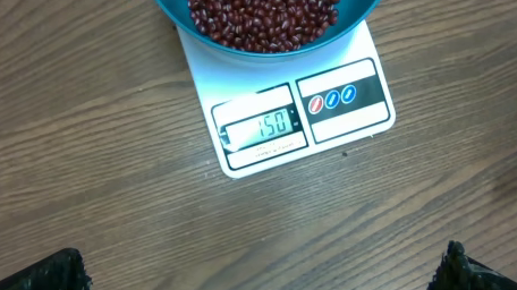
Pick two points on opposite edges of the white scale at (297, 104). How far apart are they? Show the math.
Physical span ≈ 15.1 cm
Edges: (202, 105), (376, 51)
Span in the image = sqrt((376 - 202)^2 + (105 - 51)^2) = 182 px
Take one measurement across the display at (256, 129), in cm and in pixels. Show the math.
Physical span ≈ 5.1 cm
Edges: (229, 138), (289, 120)
Span in the image = sqrt((289 - 229)^2 + (138 - 120)^2) = 63 px
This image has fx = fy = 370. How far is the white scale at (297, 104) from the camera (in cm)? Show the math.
Distance from the camera = focal length * physical span / span in the image = 370 * 15.1 / 182 = 30.7 cm
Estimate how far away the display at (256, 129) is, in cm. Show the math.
Distance from the camera = focal length * physical span / span in the image = 370 * 5.1 / 63 = 30.0 cm
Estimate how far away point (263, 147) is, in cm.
30.3
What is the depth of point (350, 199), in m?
0.316
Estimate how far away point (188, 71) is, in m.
0.324
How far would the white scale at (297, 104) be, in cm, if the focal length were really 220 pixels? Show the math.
Distance from the camera = focal length * physical span / span in the image = 220 * 15.1 / 182 = 18.3 cm
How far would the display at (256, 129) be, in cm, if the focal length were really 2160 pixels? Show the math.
Distance from the camera = focal length * physical span / span in the image = 2160 * 5.1 / 63 = 174.9 cm
